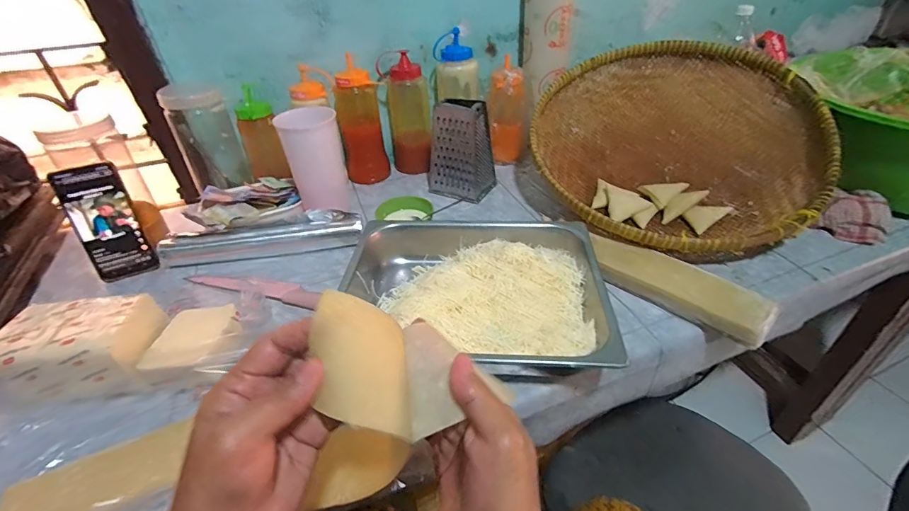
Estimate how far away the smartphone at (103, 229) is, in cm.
61.2
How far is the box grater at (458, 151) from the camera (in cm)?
76.4
